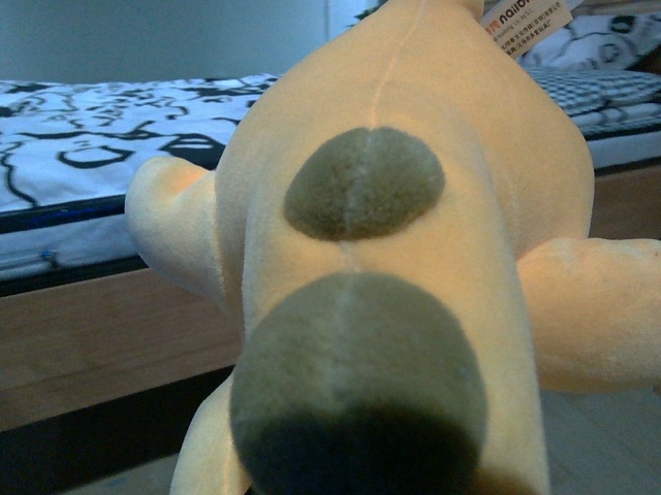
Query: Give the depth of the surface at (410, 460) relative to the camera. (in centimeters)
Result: approx. 6.6 centimeters
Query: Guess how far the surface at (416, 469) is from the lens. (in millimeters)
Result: approx. 66 millimeters
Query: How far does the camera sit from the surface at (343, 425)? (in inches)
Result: approx. 2.6 inches
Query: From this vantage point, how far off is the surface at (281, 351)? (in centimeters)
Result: approx. 7.4 centimeters
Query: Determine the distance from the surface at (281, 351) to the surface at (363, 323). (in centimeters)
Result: approx. 1.6 centimeters
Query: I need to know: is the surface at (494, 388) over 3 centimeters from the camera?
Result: yes
